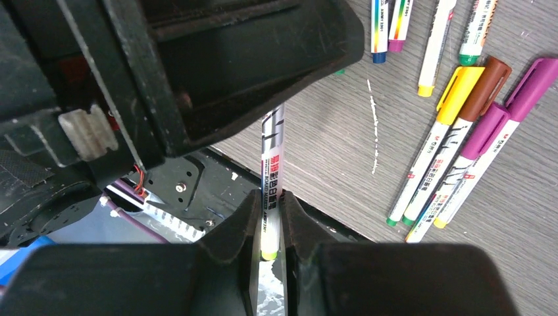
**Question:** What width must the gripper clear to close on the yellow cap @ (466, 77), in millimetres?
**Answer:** I'd estimate 15 mm.

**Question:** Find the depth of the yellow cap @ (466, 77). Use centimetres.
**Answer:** It's about 18.5 cm away.

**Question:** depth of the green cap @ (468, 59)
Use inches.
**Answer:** Its depth is about 7.1 in.

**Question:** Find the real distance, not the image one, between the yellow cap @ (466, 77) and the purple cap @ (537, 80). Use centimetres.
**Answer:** About 3.9 cm, straight-line.

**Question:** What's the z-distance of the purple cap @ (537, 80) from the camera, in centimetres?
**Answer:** Maybe 17.5 cm.

